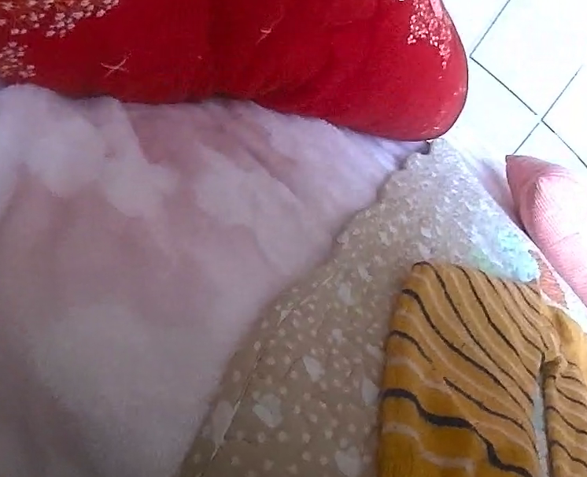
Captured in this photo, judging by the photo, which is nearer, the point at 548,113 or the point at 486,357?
the point at 486,357

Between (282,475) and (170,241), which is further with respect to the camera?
(170,241)

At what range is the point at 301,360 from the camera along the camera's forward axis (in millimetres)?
192

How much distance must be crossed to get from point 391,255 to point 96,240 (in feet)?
0.659

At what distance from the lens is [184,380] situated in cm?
16.3

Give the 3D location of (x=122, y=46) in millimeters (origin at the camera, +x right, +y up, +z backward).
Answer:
(-84, 107, -235)

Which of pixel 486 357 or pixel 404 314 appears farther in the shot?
pixel 486 357

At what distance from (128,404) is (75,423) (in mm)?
21

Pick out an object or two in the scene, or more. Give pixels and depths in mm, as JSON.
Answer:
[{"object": "bed", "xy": [41, 308], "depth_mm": 152}, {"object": "sweater", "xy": [458, 410], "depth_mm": 202}, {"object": "pink pillow", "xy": [584, 253], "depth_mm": 687}, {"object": "dotted beige cover", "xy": [285, 449], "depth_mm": 162}]

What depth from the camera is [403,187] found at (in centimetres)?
44.1

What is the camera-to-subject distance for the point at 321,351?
203 millimetres

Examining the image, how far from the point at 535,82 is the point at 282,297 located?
2246 mm

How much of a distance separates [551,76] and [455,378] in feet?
7.264

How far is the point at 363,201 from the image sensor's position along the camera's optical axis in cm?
36.9

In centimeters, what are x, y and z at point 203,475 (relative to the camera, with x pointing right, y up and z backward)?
(-2.9, -8.2, -15.1)

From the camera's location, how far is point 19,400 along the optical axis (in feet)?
0.497

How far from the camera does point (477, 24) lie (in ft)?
6.518

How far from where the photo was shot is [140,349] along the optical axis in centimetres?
16.1
